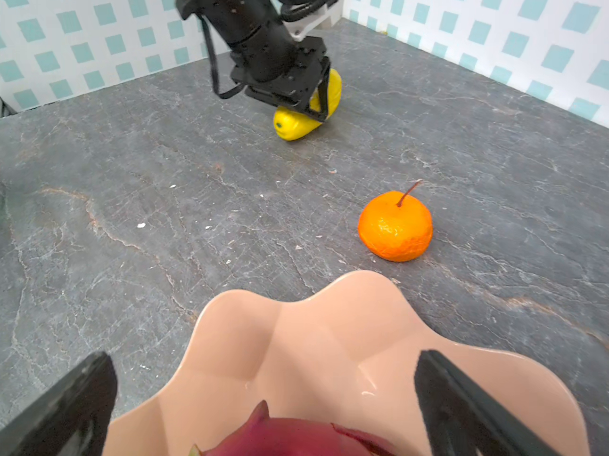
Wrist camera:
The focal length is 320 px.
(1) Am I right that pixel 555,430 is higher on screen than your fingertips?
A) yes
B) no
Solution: B
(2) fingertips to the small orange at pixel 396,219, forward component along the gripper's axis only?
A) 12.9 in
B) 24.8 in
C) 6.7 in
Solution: C
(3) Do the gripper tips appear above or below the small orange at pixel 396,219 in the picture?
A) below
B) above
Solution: A
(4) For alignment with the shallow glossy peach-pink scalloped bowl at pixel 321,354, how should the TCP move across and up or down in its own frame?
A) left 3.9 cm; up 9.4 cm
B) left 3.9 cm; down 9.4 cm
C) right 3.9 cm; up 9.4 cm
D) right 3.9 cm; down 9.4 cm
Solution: D
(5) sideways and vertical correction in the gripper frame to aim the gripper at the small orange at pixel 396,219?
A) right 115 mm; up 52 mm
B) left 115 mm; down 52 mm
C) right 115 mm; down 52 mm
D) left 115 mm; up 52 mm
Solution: C
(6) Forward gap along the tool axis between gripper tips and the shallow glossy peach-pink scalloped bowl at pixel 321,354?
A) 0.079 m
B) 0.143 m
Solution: A
